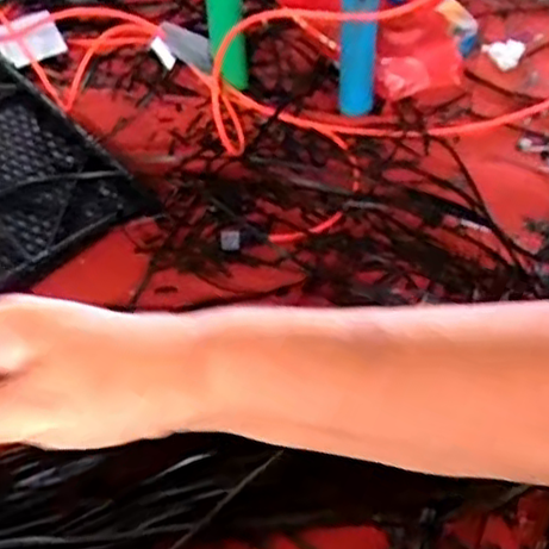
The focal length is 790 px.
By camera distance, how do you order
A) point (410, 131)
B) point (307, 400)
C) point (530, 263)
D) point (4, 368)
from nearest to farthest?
point (4, 368) < point (307, 400) < point (530, 263) < point (410, 131)

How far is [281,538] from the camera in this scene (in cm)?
85.6

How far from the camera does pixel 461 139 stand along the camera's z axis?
1240 millimetres

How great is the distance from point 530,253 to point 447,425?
0.808 m

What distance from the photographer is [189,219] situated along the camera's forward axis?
1.193 metres

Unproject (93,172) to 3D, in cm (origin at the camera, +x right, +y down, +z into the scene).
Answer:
(-28.3, -16.1, 125.0)

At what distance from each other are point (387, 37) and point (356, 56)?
0.254 feet

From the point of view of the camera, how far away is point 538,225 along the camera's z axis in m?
1.141

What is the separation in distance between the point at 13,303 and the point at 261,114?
1049 mm

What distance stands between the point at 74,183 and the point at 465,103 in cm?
66.2

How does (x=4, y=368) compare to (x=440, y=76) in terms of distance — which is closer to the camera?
(x=4, y=368)

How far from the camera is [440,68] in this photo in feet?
4.419

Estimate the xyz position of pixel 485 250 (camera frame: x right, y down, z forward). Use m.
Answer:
(0.301, -0.034, 1.116)

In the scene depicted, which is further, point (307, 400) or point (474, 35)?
point (474, 35)

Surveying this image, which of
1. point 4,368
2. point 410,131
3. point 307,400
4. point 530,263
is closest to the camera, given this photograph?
point 4,368

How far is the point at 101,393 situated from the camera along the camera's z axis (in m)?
0.305

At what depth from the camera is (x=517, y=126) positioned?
1267 mm

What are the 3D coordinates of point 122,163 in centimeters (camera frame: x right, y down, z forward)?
(-24.0, -17.5, 125.7)

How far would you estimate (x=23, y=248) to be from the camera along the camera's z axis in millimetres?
1162

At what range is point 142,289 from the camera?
1.058 meters

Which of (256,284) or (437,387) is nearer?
(437,387)

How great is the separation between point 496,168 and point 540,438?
93.1 cm

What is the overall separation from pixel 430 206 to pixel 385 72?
31.0cm
